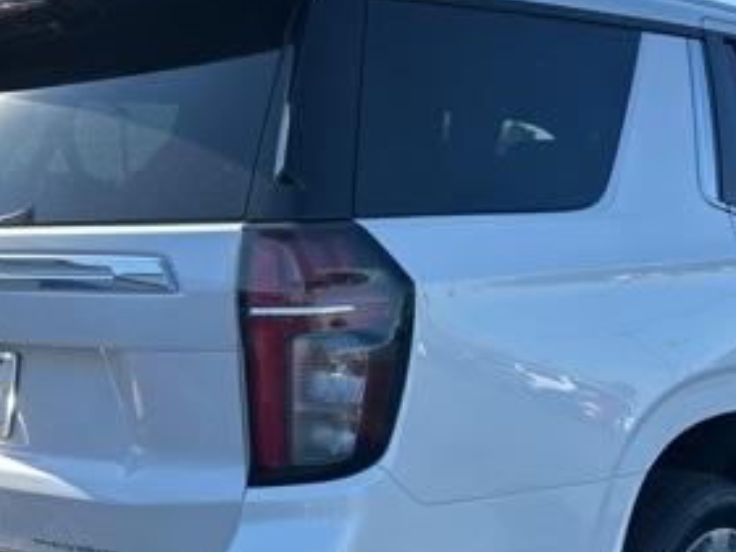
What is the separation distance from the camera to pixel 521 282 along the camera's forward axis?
2.51 m

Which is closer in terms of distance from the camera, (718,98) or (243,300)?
(243,300)

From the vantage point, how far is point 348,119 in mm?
2408

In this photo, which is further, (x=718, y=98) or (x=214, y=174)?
(x=718, y=98)

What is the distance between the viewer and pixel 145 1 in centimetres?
271

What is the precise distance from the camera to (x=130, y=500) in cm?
236

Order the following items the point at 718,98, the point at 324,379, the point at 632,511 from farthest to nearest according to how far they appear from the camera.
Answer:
the point at 718,98 → the point at 632,511 → the point at 324,379

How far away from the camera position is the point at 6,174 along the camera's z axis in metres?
2.90

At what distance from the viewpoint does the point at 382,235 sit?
2343 mm

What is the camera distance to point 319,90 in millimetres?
2394

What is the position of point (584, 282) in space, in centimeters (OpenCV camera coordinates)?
(45, 1, 265)

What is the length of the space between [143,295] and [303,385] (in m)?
0.34

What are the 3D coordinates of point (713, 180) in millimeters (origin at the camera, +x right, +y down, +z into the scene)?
(853, -237, 3168)

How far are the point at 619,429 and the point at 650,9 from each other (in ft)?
3.78

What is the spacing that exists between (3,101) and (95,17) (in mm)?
371

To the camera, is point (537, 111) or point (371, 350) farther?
point (537, 111)

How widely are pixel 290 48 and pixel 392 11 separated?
0.81 feet

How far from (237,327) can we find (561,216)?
0.80m

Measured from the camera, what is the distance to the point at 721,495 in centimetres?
298

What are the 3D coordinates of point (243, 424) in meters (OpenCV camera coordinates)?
(-0.22, 0.26, 2.26)

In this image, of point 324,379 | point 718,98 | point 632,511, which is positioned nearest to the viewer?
point 324,379

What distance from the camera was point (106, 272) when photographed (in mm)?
2400

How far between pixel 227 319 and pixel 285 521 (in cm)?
36
